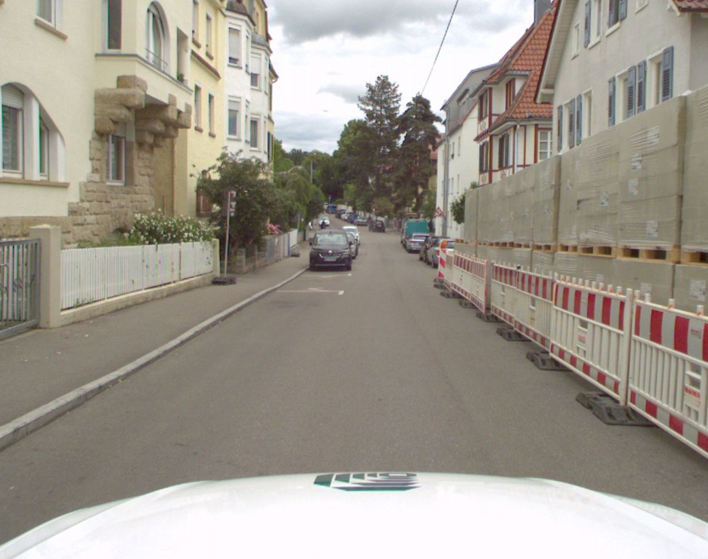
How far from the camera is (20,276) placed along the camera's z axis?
8737 mm

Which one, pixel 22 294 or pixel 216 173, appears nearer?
pixel 22 294

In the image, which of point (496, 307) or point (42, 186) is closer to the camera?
point (496, 307)

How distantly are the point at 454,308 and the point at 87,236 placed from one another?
855 cm

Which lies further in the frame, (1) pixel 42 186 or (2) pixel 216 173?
(2) pixel 216 173

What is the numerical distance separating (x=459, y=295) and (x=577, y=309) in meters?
9.30

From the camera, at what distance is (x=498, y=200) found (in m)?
12.5

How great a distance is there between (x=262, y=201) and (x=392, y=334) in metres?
13.6

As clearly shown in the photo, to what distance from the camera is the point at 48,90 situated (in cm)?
1263

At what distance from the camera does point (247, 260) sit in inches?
914

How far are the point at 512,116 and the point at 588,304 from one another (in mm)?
24719

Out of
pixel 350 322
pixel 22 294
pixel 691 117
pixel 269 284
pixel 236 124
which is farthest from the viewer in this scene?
pixel 236 124

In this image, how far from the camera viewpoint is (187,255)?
1632 centimetres

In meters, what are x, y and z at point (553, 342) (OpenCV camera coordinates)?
(2.35, 0.72, 7.46)

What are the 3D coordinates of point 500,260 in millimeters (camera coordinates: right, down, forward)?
(2590, -351, 11100)

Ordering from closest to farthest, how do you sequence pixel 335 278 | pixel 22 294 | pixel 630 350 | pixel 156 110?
1. pixel 630 350
2. pixel 22 294
3. pixel 156 110
4. pixel 335 278

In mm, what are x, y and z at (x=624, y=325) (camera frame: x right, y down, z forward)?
(2349, 382, 5485)

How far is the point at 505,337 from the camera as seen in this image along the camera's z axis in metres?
9.70

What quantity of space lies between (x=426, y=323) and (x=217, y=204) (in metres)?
13.7

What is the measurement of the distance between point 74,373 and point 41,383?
0.53m

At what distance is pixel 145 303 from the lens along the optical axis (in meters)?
13.0

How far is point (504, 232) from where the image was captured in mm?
11902

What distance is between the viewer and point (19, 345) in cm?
799
